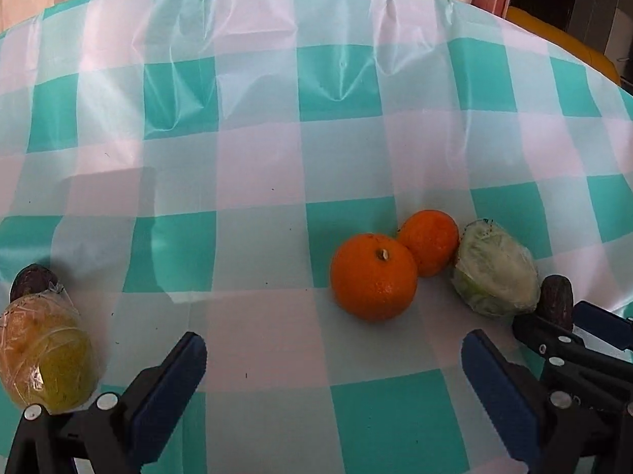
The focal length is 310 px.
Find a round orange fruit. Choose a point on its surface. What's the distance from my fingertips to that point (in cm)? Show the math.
Where the fingertips would meet: at (334, 328), depth ≈ 13.1 cm
Round orange fruit: at (374, 274), depth ≈ 14.3 cm
Ahead = object depth - fingertip depth = 14.3 - 13.1 = 1.2 cm
Right of the fingertips ≈ 1.8 cm
Down from the fingertips ≈ -2.2 cm
Straight-line distance = √(ahead² + right² + down²) = √(1.2² + 1.8² + (-2.2)²) = 3.1 cm
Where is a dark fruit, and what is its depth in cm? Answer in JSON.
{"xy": [555, 306], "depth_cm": 14.8}
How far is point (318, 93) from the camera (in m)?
0.197
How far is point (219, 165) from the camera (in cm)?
19.2
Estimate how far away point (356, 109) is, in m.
0.199
